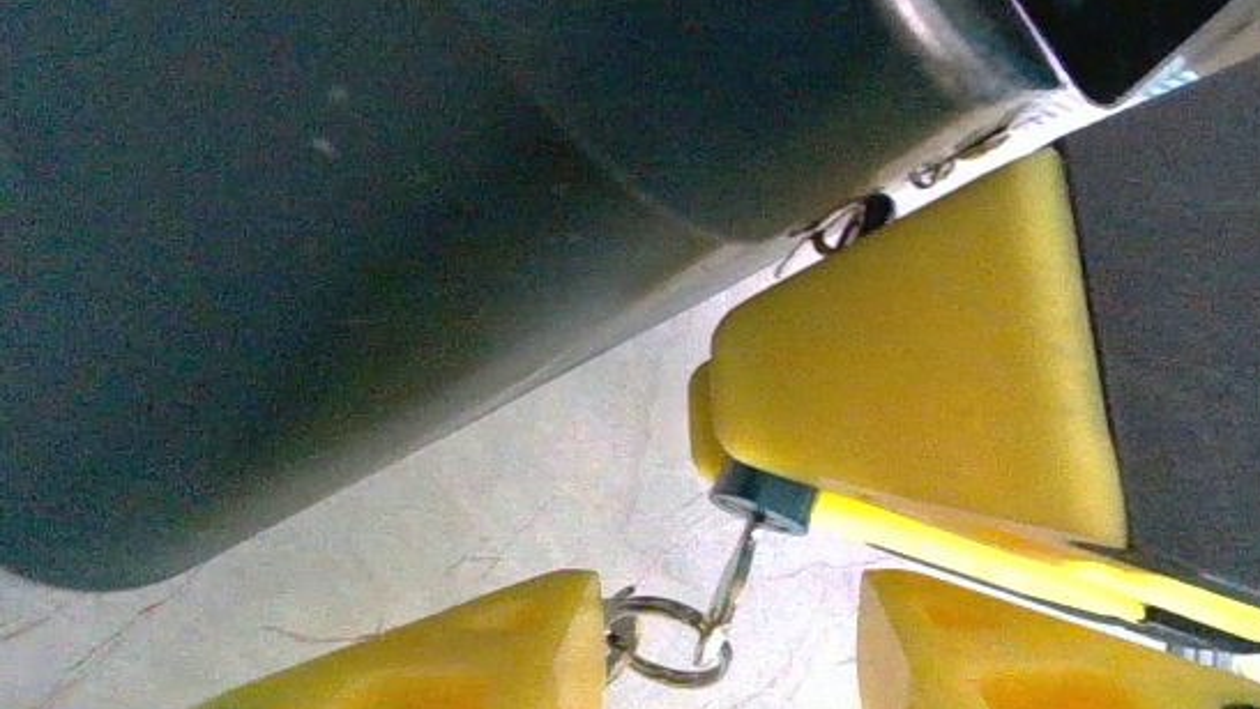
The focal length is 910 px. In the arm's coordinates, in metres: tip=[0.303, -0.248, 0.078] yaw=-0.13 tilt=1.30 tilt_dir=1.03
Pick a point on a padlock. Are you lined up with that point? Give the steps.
Padlock: at (772, 505)
Going straight down, the gripper lands at: (731, 618)
Error right in the image: about -0.003 m
Error up in the image: about 0.009 m
Image right, in the arm's axes = (cos(yaw), sin(yaw)) = (cos(-0.13), sin(-0.13)) = (0.992, -0.130)
Image up, in the arm's axes = (-sin(yaw), cos(yaw)) = (0.130, 0.992)
Move = error right * image right + error up * image up = -0.003 * (0.992, -0.130) + 0.009 * (0.130, 0.992) = (-0.002, 0.009) m
New position = tip + move = (0.303, -0.248) + (-0.002, 0.009) = (0.301, -0.239) m
Length of the move = sqrt((-0.002)^2 + 0.009^2) = 0.009 m
Lined up (within 0.02 m)? 0.009 < 0.02, so yes
